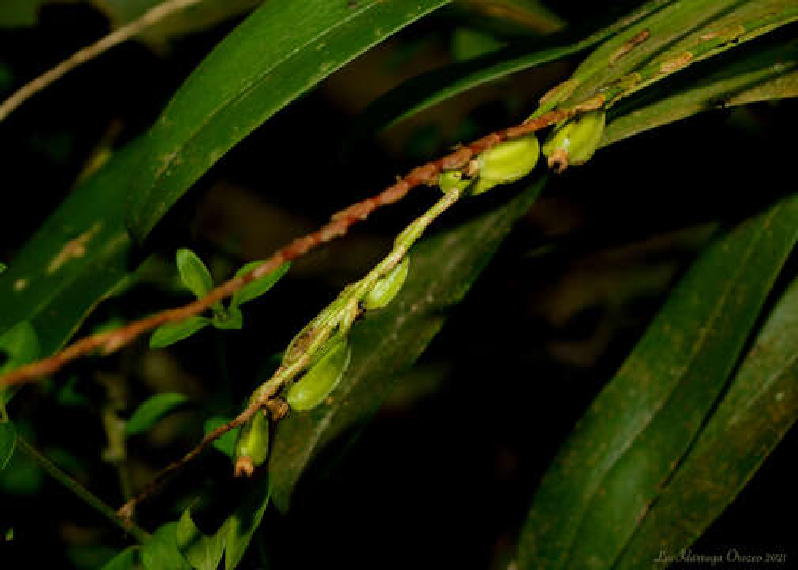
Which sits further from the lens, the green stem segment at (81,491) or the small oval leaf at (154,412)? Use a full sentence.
Between the small oval leaf at (154,412) and the green stem segment at (81,491), the object deeper in the scene is the small oval leaf.
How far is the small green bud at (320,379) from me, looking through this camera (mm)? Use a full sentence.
Relative to the camera, the small green bud at (320,379) sits at a depth of 93 mm.
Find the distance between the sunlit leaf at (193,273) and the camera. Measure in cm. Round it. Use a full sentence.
The camera sees the sunlit leaf at (193,273) at a depth of 11 cm.
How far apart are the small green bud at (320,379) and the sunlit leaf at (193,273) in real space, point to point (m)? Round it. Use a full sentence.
The real-world distance between the small green bud at (320,379) and the sunlit leaf at (193,273) is approximately 0.03 m.
